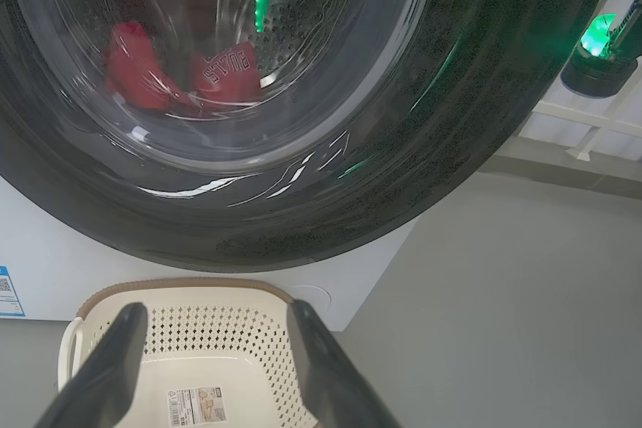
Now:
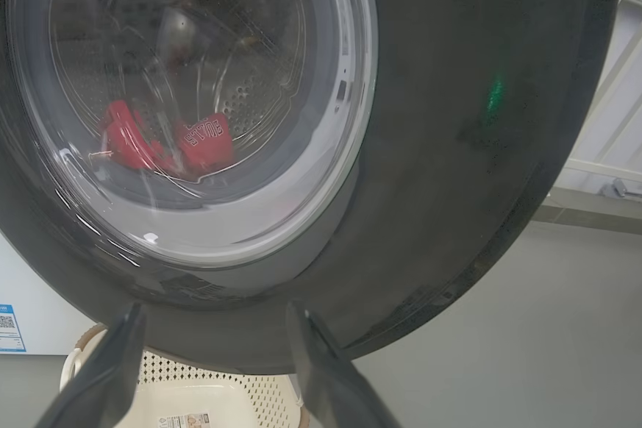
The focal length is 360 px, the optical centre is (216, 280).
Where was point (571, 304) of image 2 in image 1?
[604, 280]
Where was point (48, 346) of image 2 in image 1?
[48, 311]
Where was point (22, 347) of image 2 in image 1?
[20, 311]
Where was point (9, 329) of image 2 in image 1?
[5, 292]
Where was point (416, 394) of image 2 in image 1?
[441, 372]
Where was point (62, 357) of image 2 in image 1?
[63, 323]
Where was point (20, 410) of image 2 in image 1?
[19, 380]
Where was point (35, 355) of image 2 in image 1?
[35, 320]
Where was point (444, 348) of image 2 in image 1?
[471, 323]
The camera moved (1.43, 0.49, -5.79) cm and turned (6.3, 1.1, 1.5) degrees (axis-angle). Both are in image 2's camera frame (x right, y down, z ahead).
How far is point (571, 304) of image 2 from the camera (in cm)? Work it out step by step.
Same point in image 1: (604, 280)
Lens distortion: too large to triangulate
Depth by eye ≈ 110.2 cm
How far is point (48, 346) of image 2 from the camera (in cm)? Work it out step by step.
Same point in image 1: (48, 311)
Lens distortion: small
Corrected for the turn = (48, 311) rotated by (-6.3, -1.1, -1.5) degrees = (38, 357)
Disparity in y = 357 - 346 = 11 px
Pixels from centre = 357 - 280 = 77 px
Depth = (focal length × move down - pixels from centre × move ahead) / disparity = (360 × 0.49 - 77 × (-5.79)) / 11 = (176.4 - (-445.83)) / 11 = 622.23 / 11 = 56.6 cm
